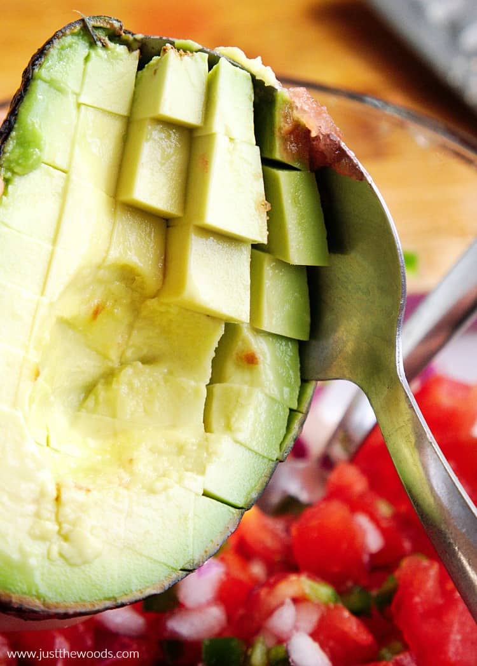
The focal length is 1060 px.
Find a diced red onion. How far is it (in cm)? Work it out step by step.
Location: (197, 622)
Edges: (166, 627), (226, 618)
Apparent size = √((226 − 166)² + (627 − 618)²) = 61 px
Real size ≈ 1.0 cm
Distance from the camera = focal length × real size ÷ apparent size = 1060 × 1.0 ÷ 61 = 17.4 cm
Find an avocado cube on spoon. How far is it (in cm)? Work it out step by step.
Location: (226, 189)
Edges: (210, 134), (241, 239)
Apparent size = √((241 − 210)² + (239 − 134)²) = 109 px
Real size ≈ 1.4 cm
Distance from the camera = focal length × real size ÷ apparent size = 1060 × 1.4 ÷ 109 = 13.6 cm
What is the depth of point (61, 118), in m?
0.134
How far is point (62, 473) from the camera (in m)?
0.134
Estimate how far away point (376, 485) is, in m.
0.218
